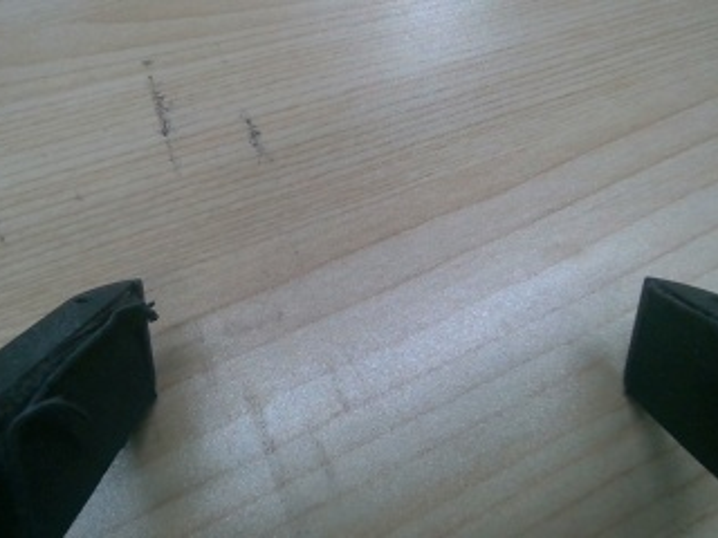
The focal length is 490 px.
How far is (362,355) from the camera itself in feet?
0.33

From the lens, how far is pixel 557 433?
95 mm

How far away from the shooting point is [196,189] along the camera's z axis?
11.6cm

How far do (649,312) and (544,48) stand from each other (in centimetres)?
9.4

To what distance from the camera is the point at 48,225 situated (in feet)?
0.36

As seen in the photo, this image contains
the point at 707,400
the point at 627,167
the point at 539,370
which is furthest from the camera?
the point at 627,167

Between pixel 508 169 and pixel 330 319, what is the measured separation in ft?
0.20

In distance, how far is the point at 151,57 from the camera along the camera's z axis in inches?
5.34

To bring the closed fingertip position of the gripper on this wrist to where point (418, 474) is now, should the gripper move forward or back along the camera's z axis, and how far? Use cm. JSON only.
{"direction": "back", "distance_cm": 2.3}

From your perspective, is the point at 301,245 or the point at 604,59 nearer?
the point at 301,245

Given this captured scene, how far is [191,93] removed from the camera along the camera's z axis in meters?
0.13

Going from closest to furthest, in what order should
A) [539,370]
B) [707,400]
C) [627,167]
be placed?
1. [707,400]
2. [539,370]
3. [627,167]

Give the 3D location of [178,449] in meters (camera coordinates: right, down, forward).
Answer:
(-0.034, 0.034, 0.091)

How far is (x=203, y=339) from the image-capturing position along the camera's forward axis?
0.329 feet

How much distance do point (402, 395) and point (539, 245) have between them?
0.05 metres

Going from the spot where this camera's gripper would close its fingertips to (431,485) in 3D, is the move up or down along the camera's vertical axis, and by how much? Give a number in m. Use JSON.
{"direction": "down", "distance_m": 0.032}

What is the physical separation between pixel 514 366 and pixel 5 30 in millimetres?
169

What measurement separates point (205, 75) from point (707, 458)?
5.46 inches

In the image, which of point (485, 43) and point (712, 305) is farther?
point (485, 43)

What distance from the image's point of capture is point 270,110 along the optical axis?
12.9cm

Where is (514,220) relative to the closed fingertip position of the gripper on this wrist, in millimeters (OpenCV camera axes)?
(32, -19, 3)

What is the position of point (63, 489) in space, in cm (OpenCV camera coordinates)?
(-3.8, 2.9, 6.1)

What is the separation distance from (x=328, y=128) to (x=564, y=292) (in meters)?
0.07

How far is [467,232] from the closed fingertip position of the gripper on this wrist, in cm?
2.6

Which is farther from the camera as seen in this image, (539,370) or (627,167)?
(627,167)

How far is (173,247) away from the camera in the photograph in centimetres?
10.9

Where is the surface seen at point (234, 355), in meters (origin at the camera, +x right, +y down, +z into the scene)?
(-0.026, 0.018, 0.099)
